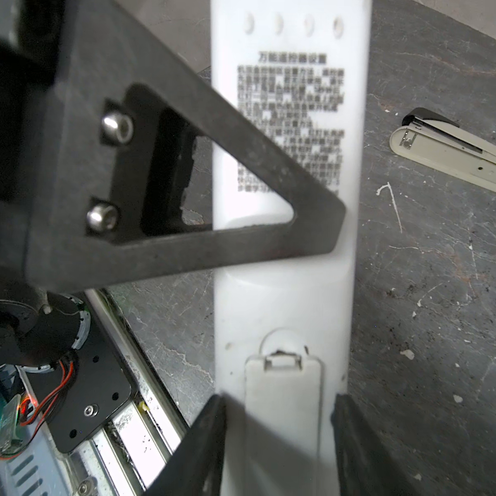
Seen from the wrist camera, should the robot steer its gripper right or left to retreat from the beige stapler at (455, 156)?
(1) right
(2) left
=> 2
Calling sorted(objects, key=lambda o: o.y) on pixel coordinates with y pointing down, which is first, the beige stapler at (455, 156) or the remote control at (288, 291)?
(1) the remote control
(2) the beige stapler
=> 2
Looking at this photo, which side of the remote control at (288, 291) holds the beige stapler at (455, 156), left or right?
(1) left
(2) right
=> 2
